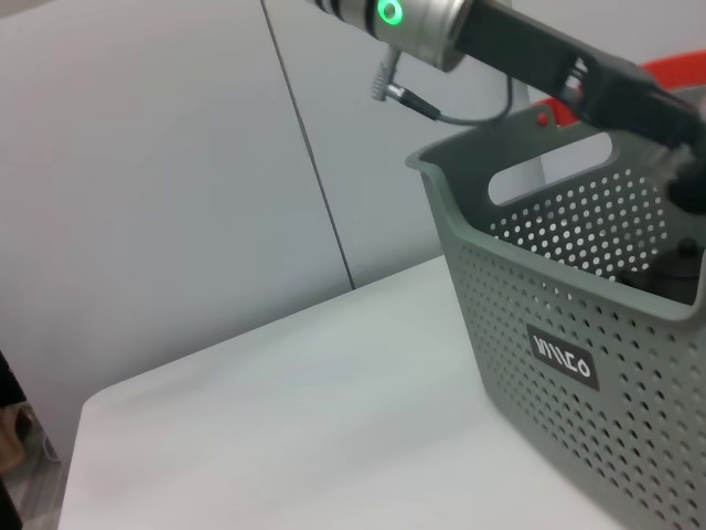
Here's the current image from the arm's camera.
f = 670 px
Is the surface at (677, 243) more than 90 centimeters from where the picture was taken? Return JSON.

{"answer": false}

How far into the scene is the surface at (305, 19), counting from the camera in centimeters? Return JSON.

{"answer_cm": 72}

Work out which of the surface at (560, 352) and the surface at (567, 204) is closer to the camera. Return JSON.

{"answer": "surface at (560, 352)"}

Let me know the depth of the surface at (86, 445). Give it in centimeters. Return JSON.

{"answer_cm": 63}

